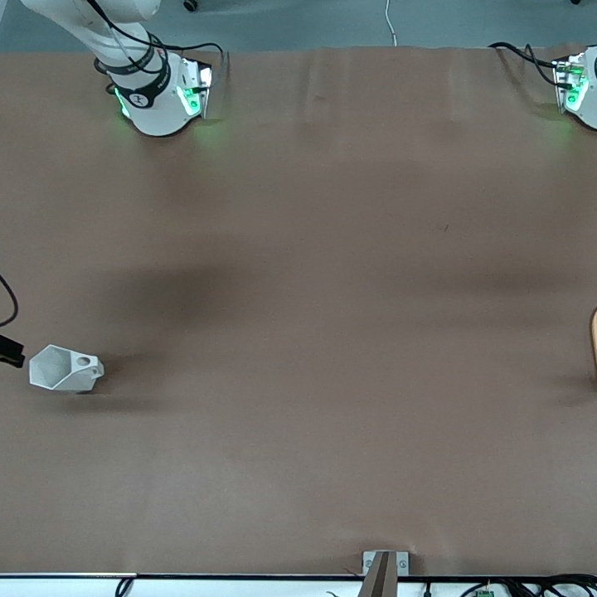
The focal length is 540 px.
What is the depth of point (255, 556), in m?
0.977
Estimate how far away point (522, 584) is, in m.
0.954
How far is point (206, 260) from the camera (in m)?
1.188
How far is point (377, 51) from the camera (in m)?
1.366
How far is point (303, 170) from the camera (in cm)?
125.9
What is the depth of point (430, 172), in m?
1.245
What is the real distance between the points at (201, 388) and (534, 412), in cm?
66.1
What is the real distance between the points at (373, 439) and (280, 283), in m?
0.384
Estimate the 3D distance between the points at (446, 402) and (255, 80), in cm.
91.6
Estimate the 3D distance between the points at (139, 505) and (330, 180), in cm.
77.5
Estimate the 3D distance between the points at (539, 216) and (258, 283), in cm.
63.6
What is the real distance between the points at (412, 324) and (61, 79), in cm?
108.9
